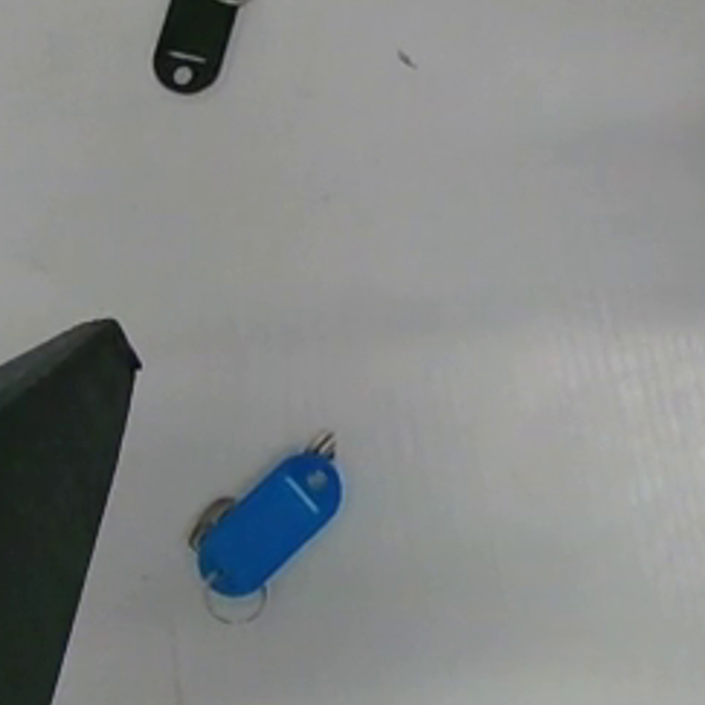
What would you say the width of the blue tag at [265, 526] is?
2.2 cm.
If you measured the blue tag at [265, 526] with a tape, what would you get along its longest side?
5.4 cm.
Estimate how far the black oblong tag at [213, 4] lies from the blue tag at [265, 526] in the physical scene.
16.0 cm.
